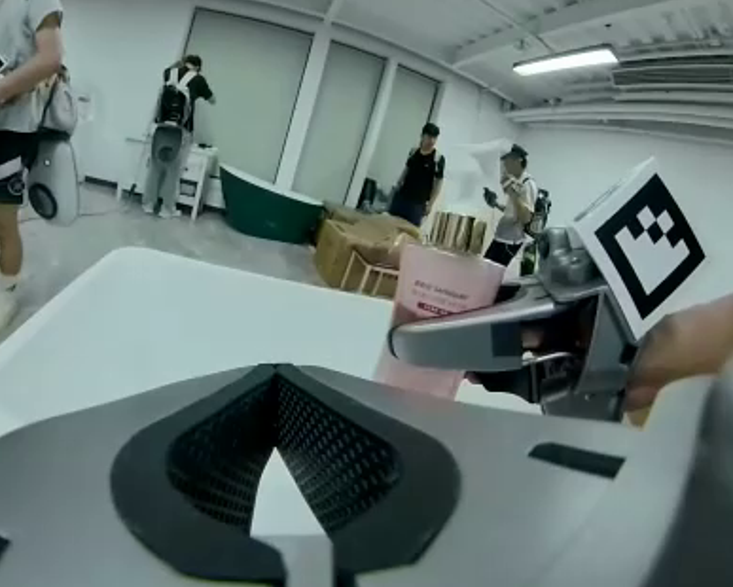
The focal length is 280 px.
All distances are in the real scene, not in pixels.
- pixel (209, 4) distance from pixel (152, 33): 0.82 m
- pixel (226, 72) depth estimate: 2.48 m
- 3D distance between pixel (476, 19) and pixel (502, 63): 0.88 m
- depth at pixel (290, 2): 2.14 m
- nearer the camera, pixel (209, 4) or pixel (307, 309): Pixel (307, 309)
